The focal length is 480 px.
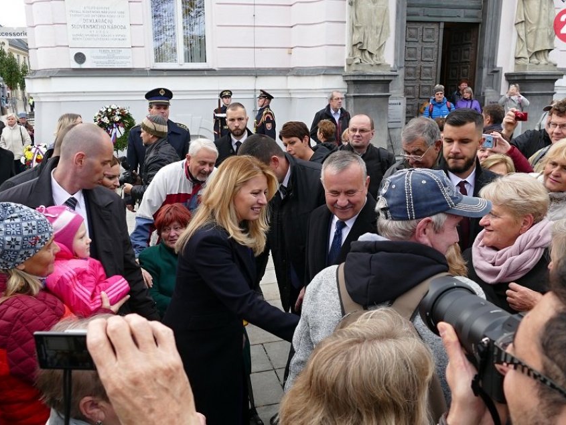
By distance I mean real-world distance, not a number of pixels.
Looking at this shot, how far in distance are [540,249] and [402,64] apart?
1053cm

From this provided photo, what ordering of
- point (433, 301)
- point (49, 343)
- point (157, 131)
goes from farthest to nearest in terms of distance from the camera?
point (157, 131) → point (433, 301) → point (49, 343)

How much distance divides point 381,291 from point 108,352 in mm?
982

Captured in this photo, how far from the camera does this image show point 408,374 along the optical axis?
129 cm

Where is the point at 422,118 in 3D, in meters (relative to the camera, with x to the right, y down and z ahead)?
(1.10, -0.75, 3.84)

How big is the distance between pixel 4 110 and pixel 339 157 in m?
45.1

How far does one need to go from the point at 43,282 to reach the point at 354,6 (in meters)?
10.6

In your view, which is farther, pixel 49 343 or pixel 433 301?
pixel 433 301

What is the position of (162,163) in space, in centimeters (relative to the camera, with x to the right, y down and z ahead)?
(-127, -51, 510)

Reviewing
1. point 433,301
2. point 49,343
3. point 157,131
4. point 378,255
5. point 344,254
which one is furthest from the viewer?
point 157,131

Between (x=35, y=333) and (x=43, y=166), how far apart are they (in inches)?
94.0

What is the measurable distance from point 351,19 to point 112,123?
5.91 meters

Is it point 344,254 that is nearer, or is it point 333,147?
point 344,254

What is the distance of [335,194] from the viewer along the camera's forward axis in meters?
2.87

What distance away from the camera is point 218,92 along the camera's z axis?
1165cm

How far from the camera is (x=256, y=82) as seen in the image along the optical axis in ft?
38.8

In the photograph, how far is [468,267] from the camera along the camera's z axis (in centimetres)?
274

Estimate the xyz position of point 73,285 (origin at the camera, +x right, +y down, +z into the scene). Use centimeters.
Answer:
(-90, 32, 208)

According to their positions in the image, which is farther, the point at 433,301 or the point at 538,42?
the point at 538,42

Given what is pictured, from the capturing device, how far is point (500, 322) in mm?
1105

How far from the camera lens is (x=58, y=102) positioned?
35.1 ft

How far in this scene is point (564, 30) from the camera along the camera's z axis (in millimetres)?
12796

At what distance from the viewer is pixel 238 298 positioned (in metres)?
2.32
